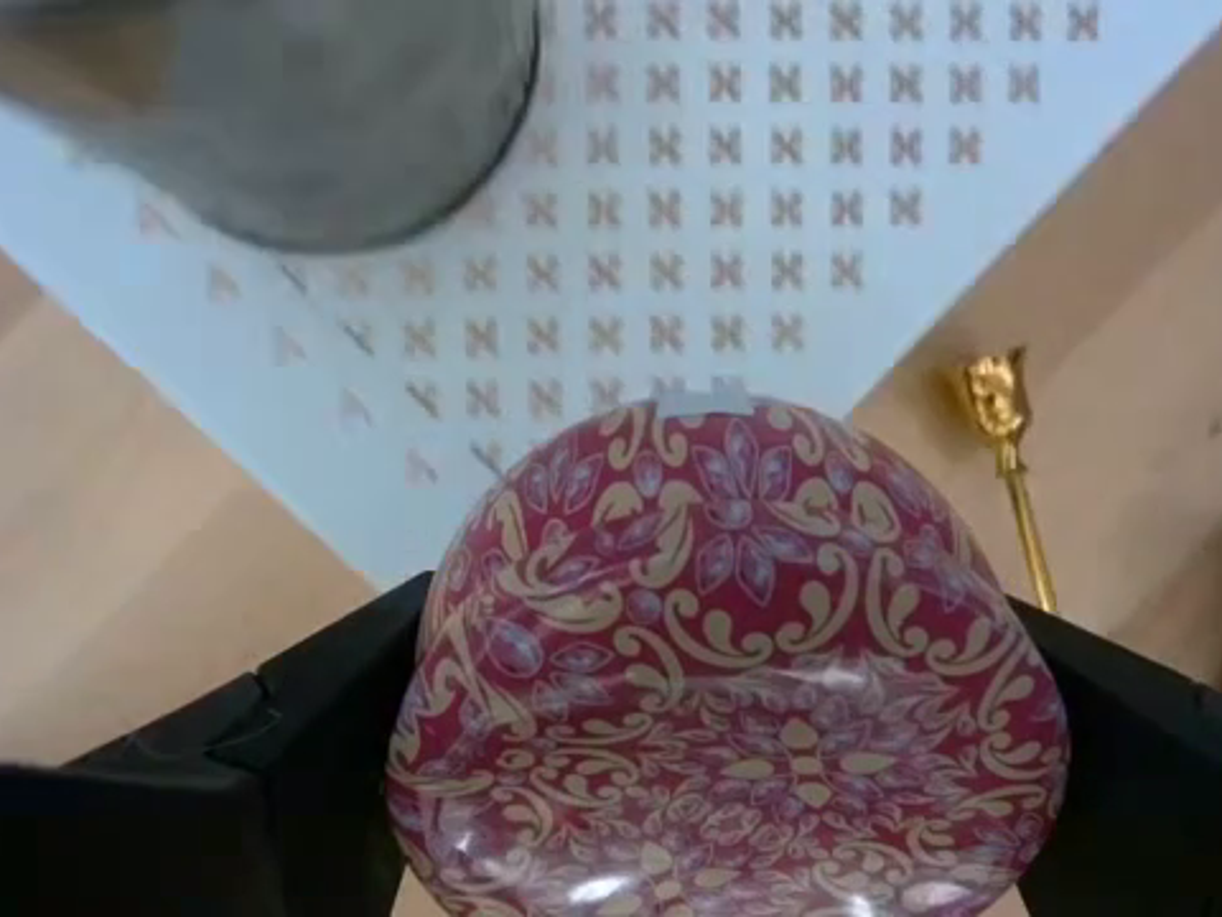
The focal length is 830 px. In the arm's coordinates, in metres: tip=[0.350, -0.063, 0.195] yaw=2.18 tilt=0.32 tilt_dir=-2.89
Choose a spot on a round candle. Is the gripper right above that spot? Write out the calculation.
Round candle: pixel (724, 668)
Spot straight below the gripper: (692, 610)
Gap right in the picture ≈ -0.005 m (measured parallel to the ground, though from here the point appears right of the landing spot)
Gap up in the picture ≈ 0.003 m
Picture right, in the arm's axes = (cos(yaw), sin(yaw)) = (cos(2.18), sin(2.18)) = (-0.572, 0.820)
Picture up, in the arm's axes = (-sin(yaw), cos(yaw)) = (-0.820, -0.572)
Move = gap right × picture right + gap up × picture up = -0.005 × (-0.572, 0.820) + 0.003 × (-0.820, -0.572) = (0.000, -0.006) m
Target = tip + move = (0.350, -0.063) + (0.000, -0.006) = (0.350, -0.069) m
Distance to move = √(0.000² + (-0.006)²) = 0.006 m
Lined up (within 0.02 m)? 0.006 < 0.02, so yes
